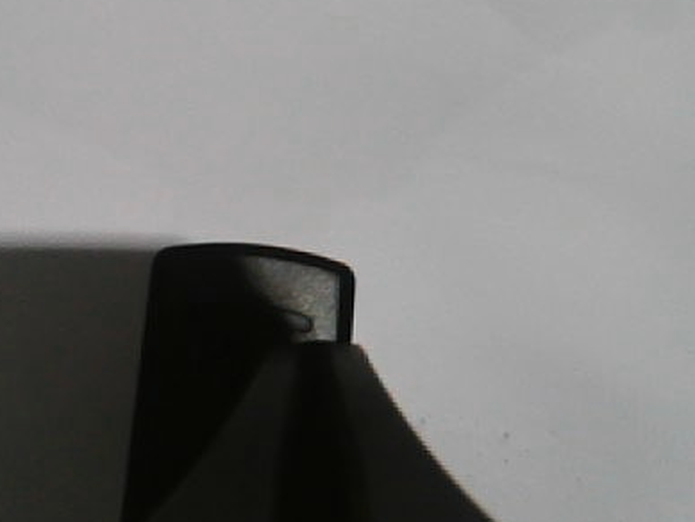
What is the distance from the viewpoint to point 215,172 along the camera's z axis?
197mm

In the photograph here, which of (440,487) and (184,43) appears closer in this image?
(440,487)

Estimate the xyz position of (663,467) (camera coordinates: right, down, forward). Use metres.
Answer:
(0.068, 0.044, 0.199)

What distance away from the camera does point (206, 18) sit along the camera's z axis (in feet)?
0.66

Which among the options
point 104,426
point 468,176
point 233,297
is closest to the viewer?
point 233,297

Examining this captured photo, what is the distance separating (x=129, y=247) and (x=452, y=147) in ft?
0.25

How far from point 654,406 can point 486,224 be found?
5.4cm

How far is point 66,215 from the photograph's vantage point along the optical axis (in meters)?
0.19

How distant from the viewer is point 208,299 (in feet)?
0.43

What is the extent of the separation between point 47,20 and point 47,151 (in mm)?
31

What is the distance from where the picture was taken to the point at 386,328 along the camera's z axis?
0.20 meters

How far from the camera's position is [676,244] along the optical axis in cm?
20.6

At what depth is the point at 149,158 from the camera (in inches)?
7.68

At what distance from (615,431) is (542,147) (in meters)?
0.07

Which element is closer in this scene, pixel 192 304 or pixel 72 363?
pixel 192 304

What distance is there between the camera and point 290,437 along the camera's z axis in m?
0.09

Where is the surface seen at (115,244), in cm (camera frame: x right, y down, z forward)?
(-5.1, -0.4, 19.0)

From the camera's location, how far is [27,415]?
0.18 m

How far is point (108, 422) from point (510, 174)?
104 mm

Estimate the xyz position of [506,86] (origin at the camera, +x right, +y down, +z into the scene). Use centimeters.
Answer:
(3.7, -4.1, 20.6)

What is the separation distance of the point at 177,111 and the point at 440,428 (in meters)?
0.09

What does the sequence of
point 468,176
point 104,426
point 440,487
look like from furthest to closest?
point 468,176, point 104,426, point 440,487
